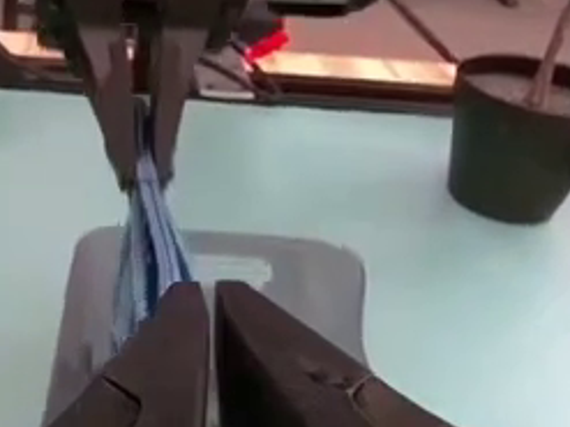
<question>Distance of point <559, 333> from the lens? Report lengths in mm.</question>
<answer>494</answer>
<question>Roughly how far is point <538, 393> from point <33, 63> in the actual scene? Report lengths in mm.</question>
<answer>486</answer>
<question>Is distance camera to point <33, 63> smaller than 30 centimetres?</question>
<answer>No.</answer>
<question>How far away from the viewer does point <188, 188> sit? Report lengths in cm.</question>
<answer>55.5</answer>
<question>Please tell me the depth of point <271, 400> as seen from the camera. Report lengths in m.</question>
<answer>0.077</answer>
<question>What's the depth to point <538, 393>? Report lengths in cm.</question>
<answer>44.1</answer>
